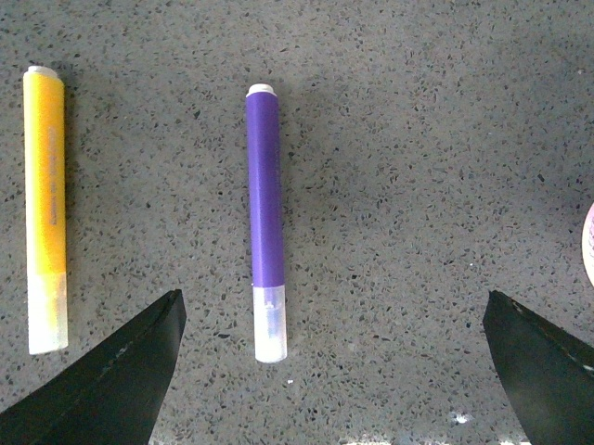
Q: Compute the distance from the fingertips to the purple pen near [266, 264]. I need it in millimetres. Tell me briefly.
A: 73 mm.
